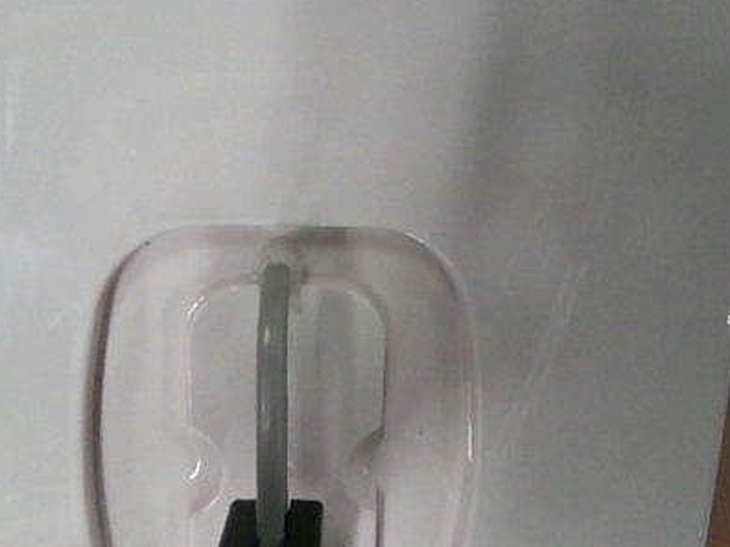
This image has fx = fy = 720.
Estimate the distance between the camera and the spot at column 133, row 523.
About 8.3 inches.
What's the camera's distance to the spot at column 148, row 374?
Maybe 8.0 inches.
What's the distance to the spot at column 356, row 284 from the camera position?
Somewhere near 8.0 inches.
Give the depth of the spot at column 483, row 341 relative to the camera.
About 8.2 inches from the camera.
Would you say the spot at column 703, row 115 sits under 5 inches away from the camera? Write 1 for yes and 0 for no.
0
